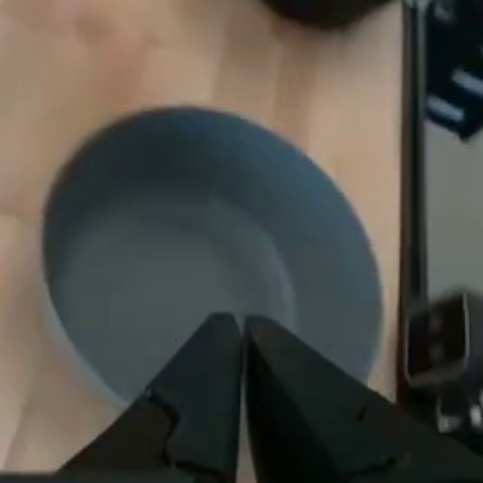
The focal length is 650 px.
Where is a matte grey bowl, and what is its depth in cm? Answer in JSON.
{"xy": [201, 223], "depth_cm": 36.2}
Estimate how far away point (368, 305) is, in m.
0.309
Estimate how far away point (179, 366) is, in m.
0.083
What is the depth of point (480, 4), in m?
0.625
